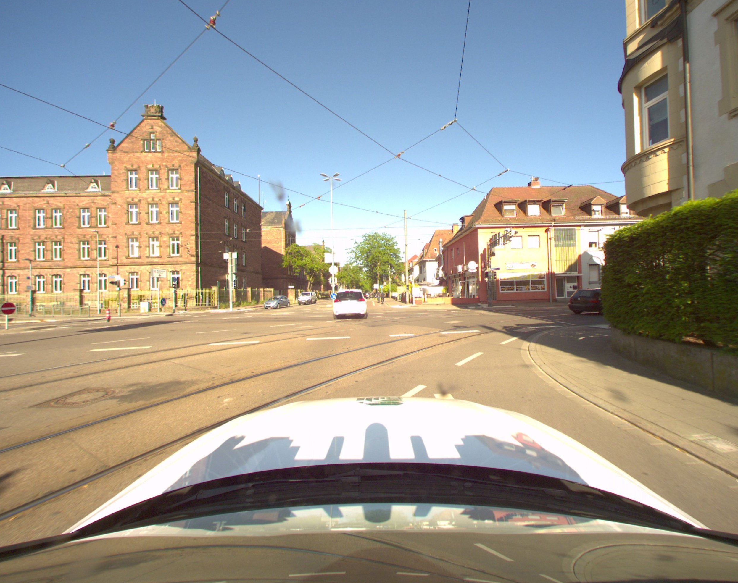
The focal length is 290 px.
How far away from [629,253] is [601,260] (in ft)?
3.42

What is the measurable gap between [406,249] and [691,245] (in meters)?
29.9

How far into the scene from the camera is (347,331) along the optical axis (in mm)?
10767

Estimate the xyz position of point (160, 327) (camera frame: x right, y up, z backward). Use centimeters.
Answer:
(-978, -168, -1373)

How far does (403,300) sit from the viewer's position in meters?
41.4

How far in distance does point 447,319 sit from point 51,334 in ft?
57.1

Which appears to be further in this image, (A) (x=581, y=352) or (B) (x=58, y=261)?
(B) (x=58, y=261)

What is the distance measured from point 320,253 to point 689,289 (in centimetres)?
7027

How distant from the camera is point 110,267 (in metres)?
34.2

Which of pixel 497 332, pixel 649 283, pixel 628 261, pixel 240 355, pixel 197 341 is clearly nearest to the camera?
pixel 649 283

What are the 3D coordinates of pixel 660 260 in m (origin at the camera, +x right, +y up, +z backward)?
(4.66, 0.50, -4.47)

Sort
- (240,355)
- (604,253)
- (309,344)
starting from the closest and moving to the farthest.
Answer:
(604,253) < (240,355) < (309,344)

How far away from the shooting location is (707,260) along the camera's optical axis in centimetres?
373

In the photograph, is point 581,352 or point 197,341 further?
point 197,341

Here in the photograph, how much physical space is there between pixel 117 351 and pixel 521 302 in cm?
2868

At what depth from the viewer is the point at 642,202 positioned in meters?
7.99

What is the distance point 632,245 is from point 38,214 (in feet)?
174

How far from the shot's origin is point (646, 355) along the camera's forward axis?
4.85 metres

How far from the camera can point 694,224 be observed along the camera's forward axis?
3.91 meters

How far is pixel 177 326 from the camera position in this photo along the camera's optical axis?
13955mm

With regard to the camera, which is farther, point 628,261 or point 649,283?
point 628,261

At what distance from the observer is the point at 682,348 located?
13.5 feet

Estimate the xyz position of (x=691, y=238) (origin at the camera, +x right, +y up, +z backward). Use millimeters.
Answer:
(4549, 742, -3928)
